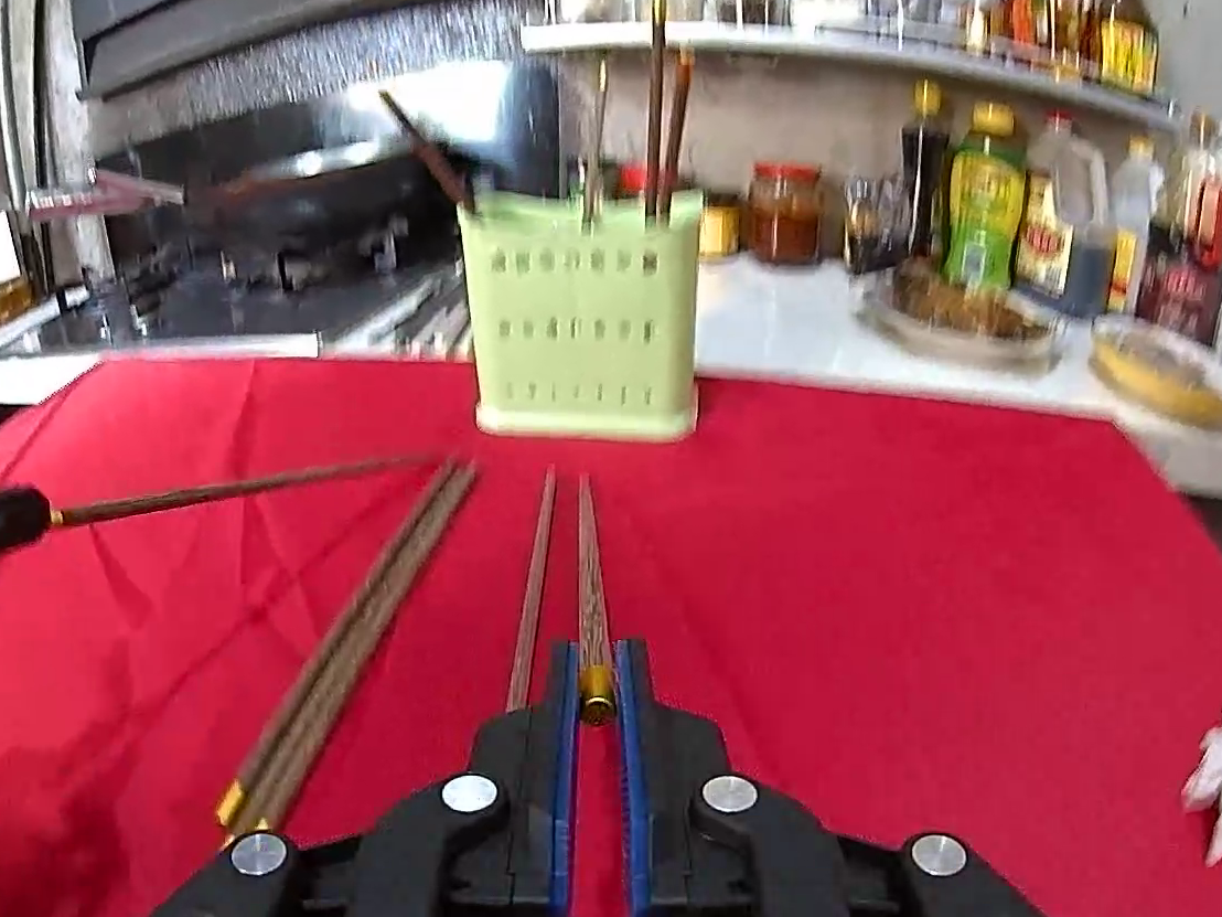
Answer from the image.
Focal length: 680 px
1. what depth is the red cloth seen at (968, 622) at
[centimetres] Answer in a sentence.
The red cloth seen at (968, 622) sits 27 cm from the camera.
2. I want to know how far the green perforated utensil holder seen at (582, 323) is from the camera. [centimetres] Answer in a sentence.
Measured from the camera, the green perforated utensil holder seen at (582, 323) is 39 cm away.
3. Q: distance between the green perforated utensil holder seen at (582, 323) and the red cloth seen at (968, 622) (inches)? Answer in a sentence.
The Euclidean distance from the green perforated utensil holder seen at (582, 323) to the red cloth seen at (968, 622) measures 10 in.
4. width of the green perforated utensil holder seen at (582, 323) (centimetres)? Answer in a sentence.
The estimated width of the green perforated utensil holder seen at (582, 323) is 13 cm.
